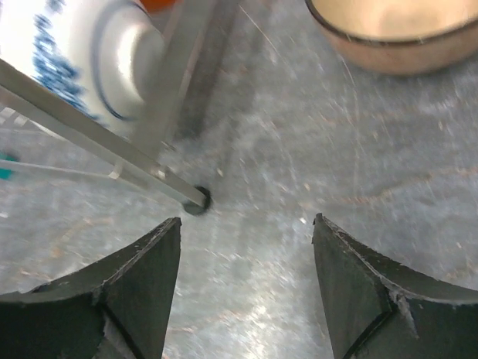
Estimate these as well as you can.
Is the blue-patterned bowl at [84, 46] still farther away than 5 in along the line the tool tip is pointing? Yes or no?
no
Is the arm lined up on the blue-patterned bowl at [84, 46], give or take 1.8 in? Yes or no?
no
